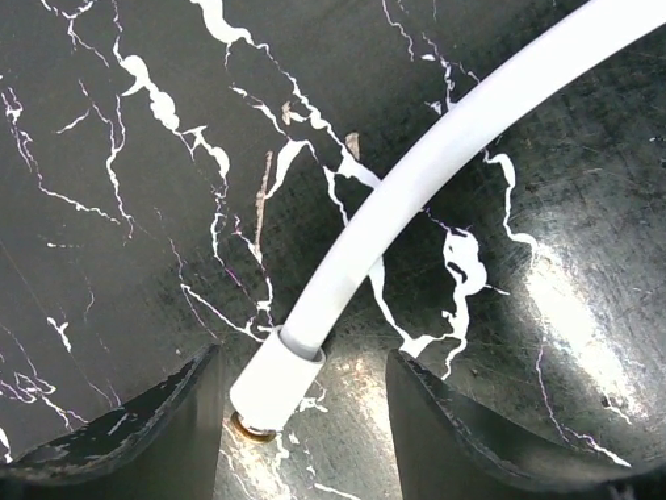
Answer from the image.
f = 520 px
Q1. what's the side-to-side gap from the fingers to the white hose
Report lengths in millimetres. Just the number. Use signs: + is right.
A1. 77

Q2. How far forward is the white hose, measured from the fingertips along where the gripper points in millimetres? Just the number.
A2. 43

